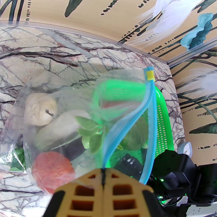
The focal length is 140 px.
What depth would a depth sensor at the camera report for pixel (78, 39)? Around 404 mm.
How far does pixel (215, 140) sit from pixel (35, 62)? Around 871 mm.
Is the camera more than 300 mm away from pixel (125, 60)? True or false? True.
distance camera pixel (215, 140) Around 579 mm.
